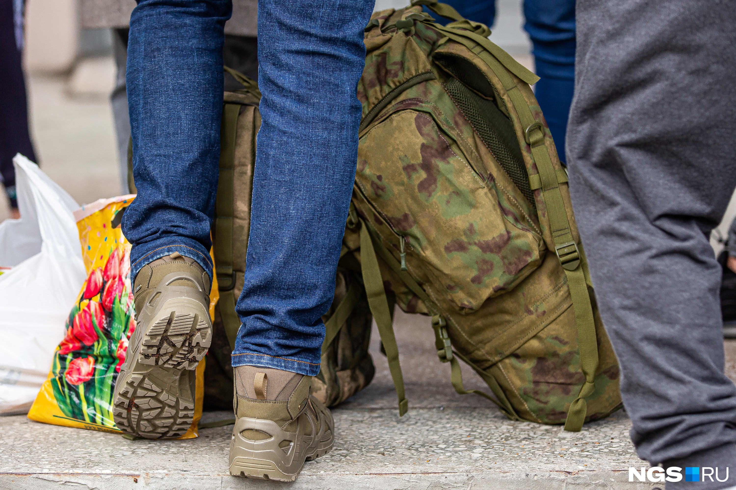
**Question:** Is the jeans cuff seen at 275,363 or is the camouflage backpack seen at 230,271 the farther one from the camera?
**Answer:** The camouflage backpack.

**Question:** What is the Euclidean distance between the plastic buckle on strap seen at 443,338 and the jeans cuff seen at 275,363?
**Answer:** About 0.36m.

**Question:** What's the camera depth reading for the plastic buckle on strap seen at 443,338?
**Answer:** About 1.57m.

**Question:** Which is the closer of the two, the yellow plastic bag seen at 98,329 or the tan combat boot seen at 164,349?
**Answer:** The tan combat boot.

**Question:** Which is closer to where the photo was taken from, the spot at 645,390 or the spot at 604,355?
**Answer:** The spot at 645,390.

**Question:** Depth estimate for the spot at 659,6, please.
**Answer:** About 1.11m.

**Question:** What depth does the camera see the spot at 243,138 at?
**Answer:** About 1.58m.

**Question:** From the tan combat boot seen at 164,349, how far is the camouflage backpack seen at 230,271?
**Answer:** About 0.25m.

